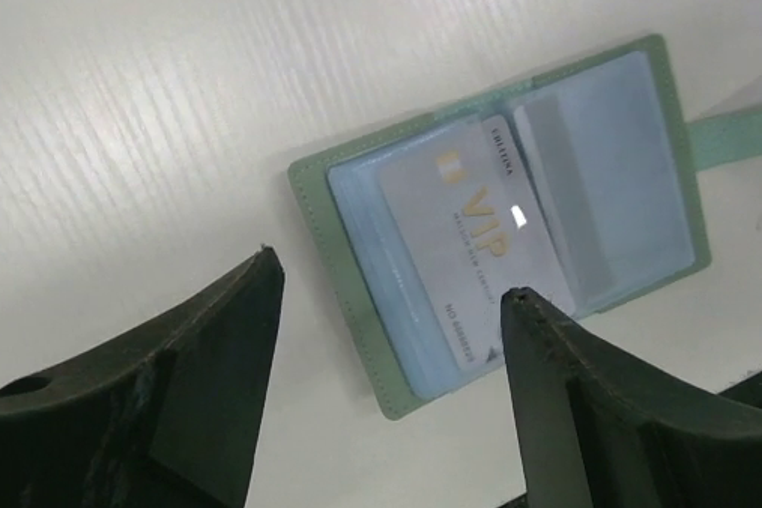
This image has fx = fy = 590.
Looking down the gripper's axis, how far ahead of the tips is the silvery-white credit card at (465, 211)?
2.7 in
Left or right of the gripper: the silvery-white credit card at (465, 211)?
Right
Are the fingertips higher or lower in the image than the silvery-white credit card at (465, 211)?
Lower
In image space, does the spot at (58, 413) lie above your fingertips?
No
